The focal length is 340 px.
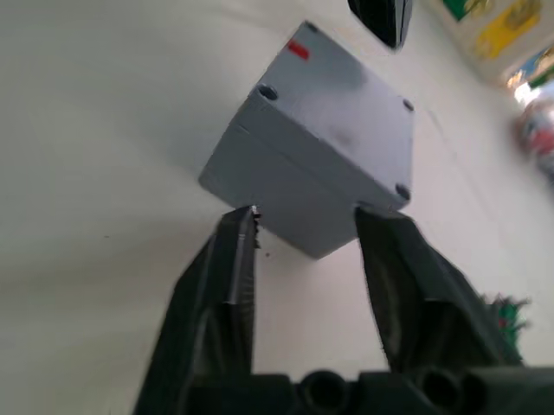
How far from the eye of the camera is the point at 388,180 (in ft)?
0.39

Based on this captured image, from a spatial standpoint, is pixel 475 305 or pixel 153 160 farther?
pixel 153 160

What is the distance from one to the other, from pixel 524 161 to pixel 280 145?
1.530 feet

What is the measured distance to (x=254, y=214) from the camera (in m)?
0.11

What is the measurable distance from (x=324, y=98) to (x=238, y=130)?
3.5 centimetres

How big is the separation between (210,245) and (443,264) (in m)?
0.05

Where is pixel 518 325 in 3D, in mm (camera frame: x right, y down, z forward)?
(145, 74, 201)

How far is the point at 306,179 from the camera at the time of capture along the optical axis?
0.403ft

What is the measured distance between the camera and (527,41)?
0.50 m

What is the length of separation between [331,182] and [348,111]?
0.03m

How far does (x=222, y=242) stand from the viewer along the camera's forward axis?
0.08 m

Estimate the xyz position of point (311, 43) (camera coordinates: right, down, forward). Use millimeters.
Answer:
(15, -70, 148)

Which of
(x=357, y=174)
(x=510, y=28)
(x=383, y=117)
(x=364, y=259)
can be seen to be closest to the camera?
(x=364, y=259)

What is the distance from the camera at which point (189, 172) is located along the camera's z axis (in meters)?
0.14

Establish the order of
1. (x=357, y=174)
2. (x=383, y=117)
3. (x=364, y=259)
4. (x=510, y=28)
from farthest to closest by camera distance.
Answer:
(x=510, y=28) → (x=383, y=117) → (x=357, y=174) → (x=364, y=259)

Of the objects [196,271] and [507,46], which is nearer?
[196,271]

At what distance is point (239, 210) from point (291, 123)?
33mm

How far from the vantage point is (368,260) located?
90 millimetres

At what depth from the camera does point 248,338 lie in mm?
70

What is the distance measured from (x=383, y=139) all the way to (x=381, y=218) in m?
0.06

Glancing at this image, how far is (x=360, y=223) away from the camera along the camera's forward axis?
105 mm

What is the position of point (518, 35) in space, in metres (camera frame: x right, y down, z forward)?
(0.363, -0.252, 0.504)

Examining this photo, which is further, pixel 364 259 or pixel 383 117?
pixel 383 117
